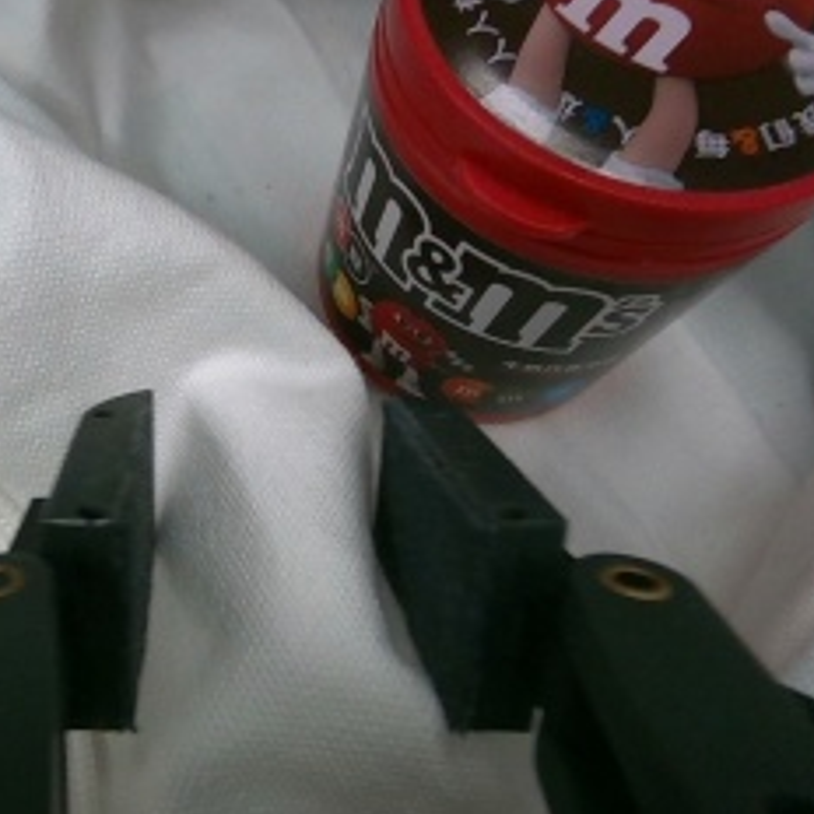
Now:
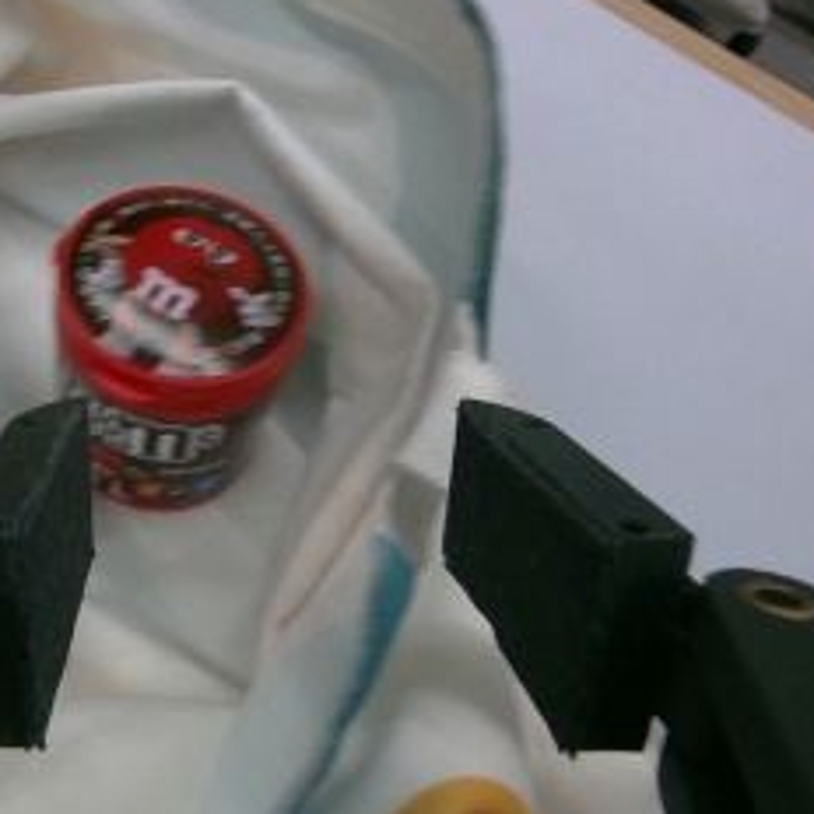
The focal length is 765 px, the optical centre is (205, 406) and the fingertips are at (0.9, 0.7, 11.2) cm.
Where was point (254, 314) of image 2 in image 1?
out of view
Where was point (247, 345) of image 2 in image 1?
[789, 135]
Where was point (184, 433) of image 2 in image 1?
[590, 303]
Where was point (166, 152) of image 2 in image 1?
out of view
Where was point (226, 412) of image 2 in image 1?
[700, 270]
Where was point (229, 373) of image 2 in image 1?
[746, 190]
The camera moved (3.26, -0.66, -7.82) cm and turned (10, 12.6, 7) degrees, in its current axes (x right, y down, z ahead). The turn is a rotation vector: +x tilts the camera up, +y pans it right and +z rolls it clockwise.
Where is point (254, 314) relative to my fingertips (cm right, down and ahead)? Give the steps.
Match in image 1: out of view, so can't triangulate
Depth by eye ~ 18.4 cm
Right of the camera = (x - centre x) * depth / focal length = (254 - 205) * 18.4 / 765 = 1.2 cm
Down from the camera = (y - centre y) * depth / focal length = (314 - 406) * 18.4 / 765 = -2.2 cm
From the fingertips = (right, down, depth) - fingertips = (1.2, -2.2, 18.4) - (0.9, 0.7, 11.2) = (0.3, -2.9, 7.2) cm
Between the fingers? no
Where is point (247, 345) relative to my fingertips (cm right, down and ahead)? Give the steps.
Match in image 1: (789, 135)
Lens distortion: small
With the camera's turn undone = (789, 135) rotated by (-10, -12.6, -7) degrees = (516, 253)
Shift in x = 516 - 247 = 269 px
Pixels from centre = 516 - 205 = 311 px
Depth = (focal length * move right - pixels from centre * move ahead) / shift = (765 * 3.26 - 311 * (-7.82)) / 269 = (2493.9 - (-2432.02)) / 269 = 4925.92 / 269 = 18.3 cm
Right of the camera = (x - centre x) * depth / focal length = (247 - 205) * 18.3 / 765 = 1.0 cm
Down from the camera = (y - centre y) * depth / focal length = (345 - 406) * 18.3 / 765 = -1.5 cm
From the fingertips = (right, down, depth) - fingertips = (1.0, -1.5, 18.3) - (0.9, 0.7, 11.2) = (0.1, -2.2, 7.1) cm
Between the fingers? no
